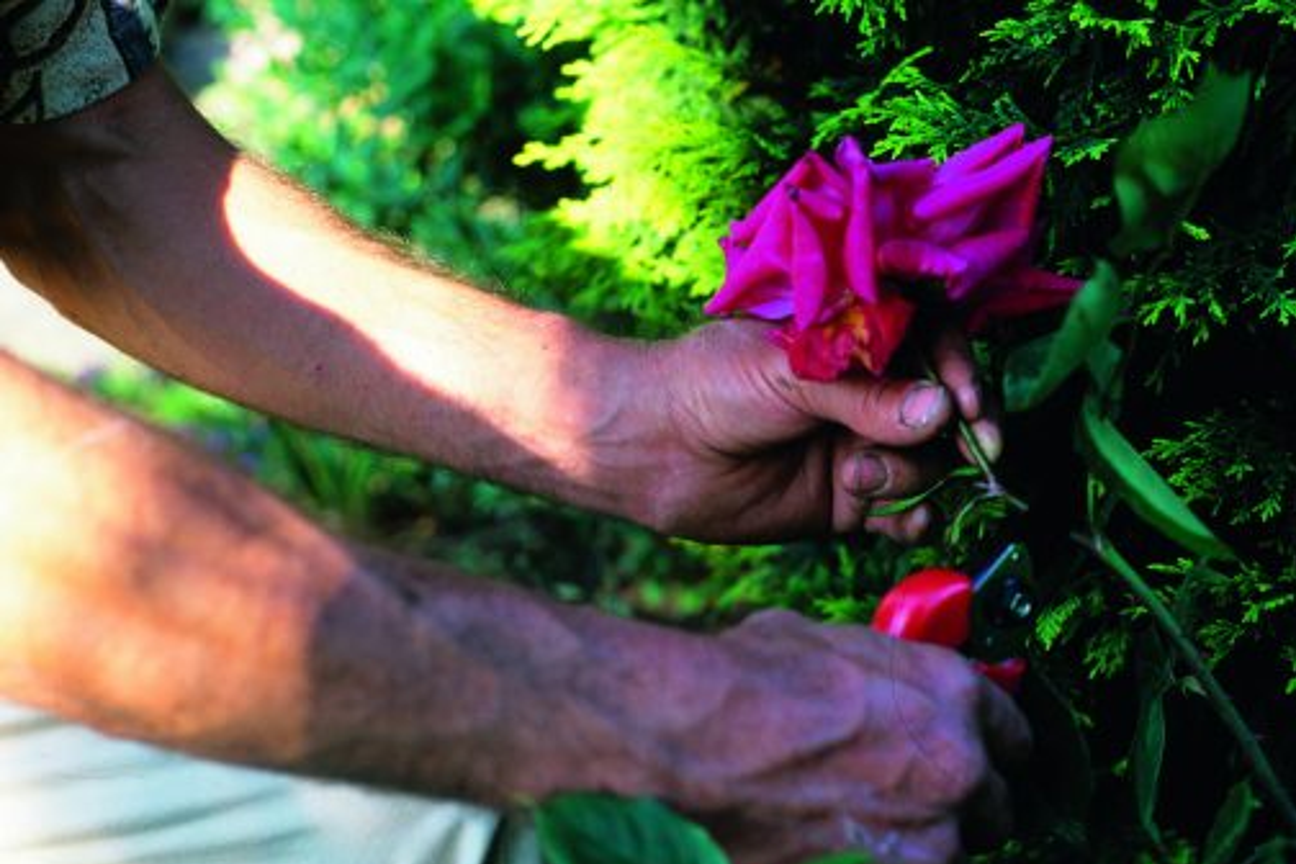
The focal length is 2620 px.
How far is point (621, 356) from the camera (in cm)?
126.0
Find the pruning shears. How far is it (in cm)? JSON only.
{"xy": [947, 626], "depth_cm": 101.9}
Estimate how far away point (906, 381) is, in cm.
107.8
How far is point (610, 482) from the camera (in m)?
1.262
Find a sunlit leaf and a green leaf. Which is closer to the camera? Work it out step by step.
Sunlit leaf: at (639, 862), depth ≈ 83.6 cm
Green leaf: at (1150, 736), depth ≈ 96.3 cm
Comparison: 83.6 < 96.3
Answer: sunlit leaf
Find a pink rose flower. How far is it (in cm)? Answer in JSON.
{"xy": [888, 248], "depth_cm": 101.4}
